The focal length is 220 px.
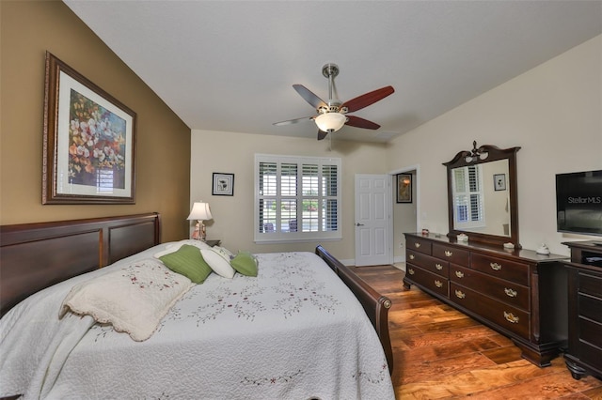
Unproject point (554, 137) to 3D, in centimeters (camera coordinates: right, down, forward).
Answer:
(246, -61, 210)

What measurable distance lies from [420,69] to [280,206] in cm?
305

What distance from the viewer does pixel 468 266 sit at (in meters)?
2.44

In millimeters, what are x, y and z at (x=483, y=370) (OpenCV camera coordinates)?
(1474, 1375, 1740)

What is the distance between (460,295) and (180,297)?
292cm

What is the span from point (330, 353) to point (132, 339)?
104 cm

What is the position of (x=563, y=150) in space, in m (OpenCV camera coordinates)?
(2.47, -0.46, 2.03)

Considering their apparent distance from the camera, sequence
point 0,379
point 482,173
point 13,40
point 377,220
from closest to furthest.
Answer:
point 0,379 → point 13,40 → point 482,173 → point 377,220

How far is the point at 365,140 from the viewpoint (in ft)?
15.1

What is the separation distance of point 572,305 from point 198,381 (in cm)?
270

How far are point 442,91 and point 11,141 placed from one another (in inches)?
150

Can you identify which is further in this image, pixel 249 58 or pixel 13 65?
pixel 249 58

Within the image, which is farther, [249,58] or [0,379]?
[249,58]

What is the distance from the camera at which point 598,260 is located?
1601 millimetres

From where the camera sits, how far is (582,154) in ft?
6.27

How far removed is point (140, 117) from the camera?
7.77ft

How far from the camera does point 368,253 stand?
4633 millimetres

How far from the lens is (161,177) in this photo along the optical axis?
112 inches

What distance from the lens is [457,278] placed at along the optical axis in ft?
8.41

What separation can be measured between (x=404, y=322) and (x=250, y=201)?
3.11 m

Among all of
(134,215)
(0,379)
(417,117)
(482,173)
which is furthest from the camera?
(417,117)

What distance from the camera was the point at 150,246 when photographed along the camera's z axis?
7.96 ft

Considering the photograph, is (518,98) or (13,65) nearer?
(13,65)
